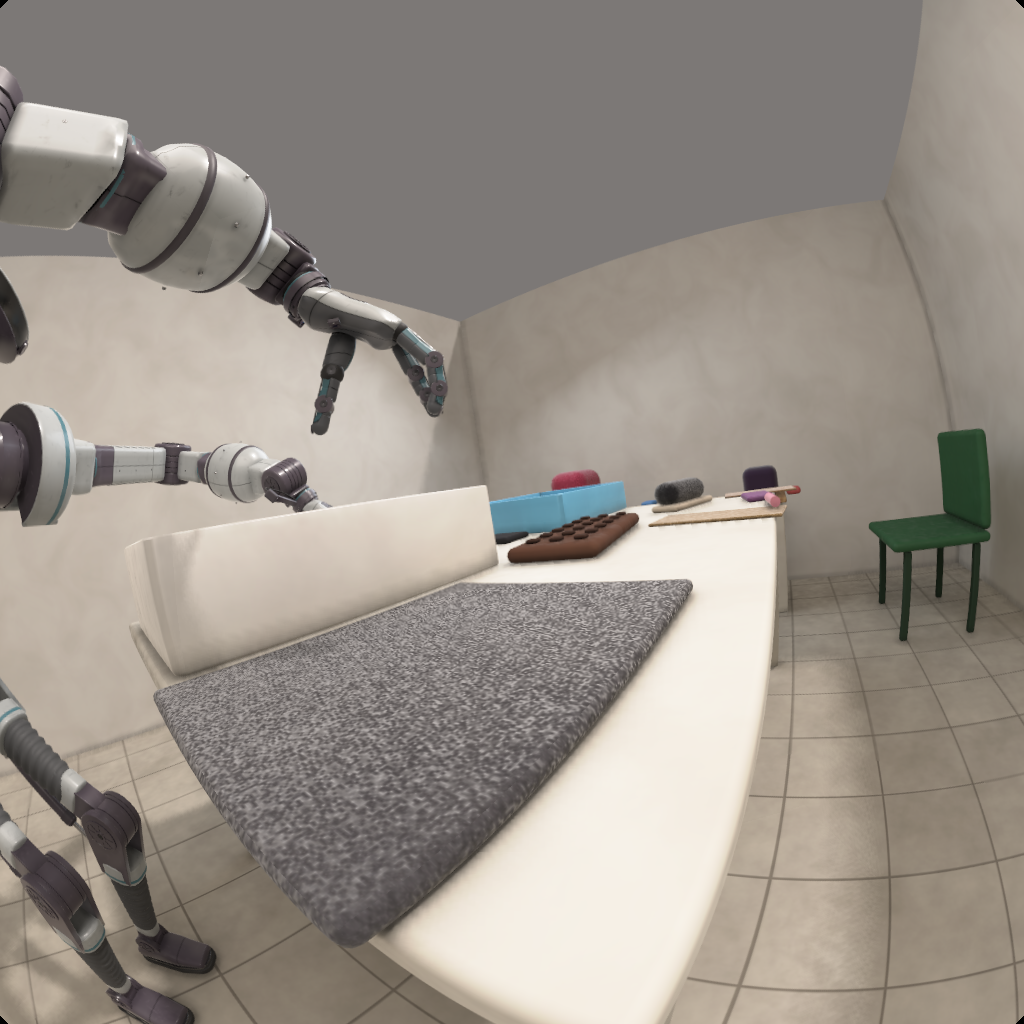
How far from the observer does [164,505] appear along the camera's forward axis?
71.91 inches

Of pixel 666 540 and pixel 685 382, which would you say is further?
pixel 685 382

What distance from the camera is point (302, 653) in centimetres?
45.7

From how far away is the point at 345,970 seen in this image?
499mm

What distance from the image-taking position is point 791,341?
8.026 ft

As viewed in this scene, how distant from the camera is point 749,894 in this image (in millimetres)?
582

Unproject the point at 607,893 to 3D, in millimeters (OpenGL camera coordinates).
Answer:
(40, -161, -130)

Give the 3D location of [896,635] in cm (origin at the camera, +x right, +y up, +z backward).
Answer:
(183.7, -59.0, -143.2)

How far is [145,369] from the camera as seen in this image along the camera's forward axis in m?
1.722

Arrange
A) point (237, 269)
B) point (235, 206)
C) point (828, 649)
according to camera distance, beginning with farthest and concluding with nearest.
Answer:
point (828, 649)
point (237, 269)
point (235, 206)

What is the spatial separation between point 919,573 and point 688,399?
214.7 centimetres

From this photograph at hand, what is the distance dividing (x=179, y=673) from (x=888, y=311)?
148.85 inches

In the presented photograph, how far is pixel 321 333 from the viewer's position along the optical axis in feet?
9.024

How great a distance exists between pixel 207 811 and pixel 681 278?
414.2cm

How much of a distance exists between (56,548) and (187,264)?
2.239 metres

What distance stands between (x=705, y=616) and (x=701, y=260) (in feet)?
10.737

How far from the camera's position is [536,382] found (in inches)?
144.60

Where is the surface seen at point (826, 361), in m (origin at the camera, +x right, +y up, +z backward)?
(2.181, 1.044, -2.325)

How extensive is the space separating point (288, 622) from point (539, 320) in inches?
140.34

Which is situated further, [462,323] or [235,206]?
[462,323]

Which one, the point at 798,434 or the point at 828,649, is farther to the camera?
the point at 798,434

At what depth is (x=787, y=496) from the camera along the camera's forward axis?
263.7 cm

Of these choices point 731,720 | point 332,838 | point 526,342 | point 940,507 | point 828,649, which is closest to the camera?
point 332,838
